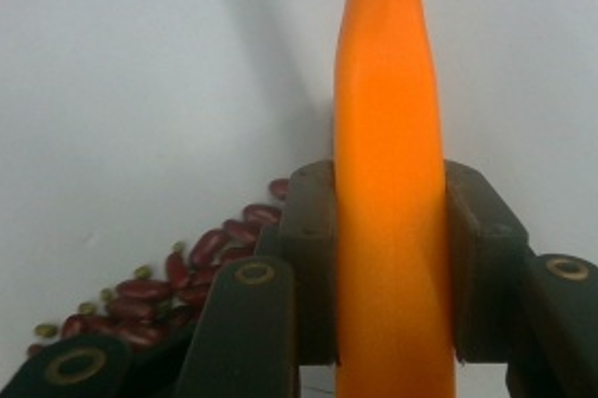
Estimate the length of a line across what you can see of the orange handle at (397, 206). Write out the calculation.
Physical span ≈ 2.0 cm
Opposite edges: (338, 206), (444, 206)
Apparent span = 444 - 338 = 106 px
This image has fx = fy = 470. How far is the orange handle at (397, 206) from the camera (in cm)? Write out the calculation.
Distance from the camera = focal length · physical span / apparent span = 470 · 2.0 / 106 = 8.9 cm
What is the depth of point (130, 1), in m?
0.167
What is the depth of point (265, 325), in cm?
6.1
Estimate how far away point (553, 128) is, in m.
0.181
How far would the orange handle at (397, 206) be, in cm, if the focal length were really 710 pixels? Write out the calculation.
Distance from the camera = focal length · physical span / apparent span = 710 · 2.0 / 106 = 13.4 cm
